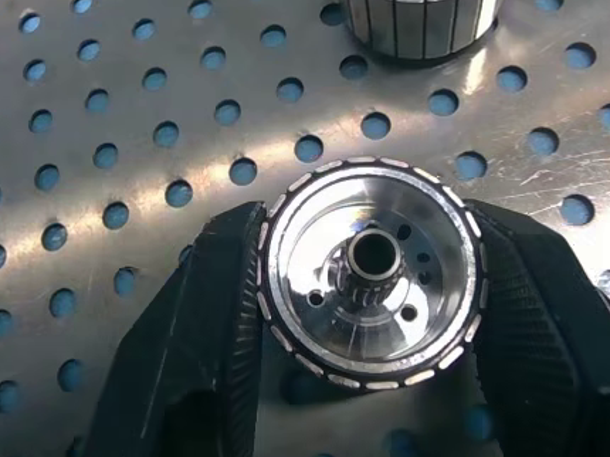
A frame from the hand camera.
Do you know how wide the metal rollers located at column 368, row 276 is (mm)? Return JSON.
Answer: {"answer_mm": 34}
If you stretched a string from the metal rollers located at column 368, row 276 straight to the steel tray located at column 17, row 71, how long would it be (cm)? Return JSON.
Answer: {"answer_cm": 11.5}
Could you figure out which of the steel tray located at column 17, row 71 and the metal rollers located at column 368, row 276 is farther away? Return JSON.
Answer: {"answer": "steel tray"}
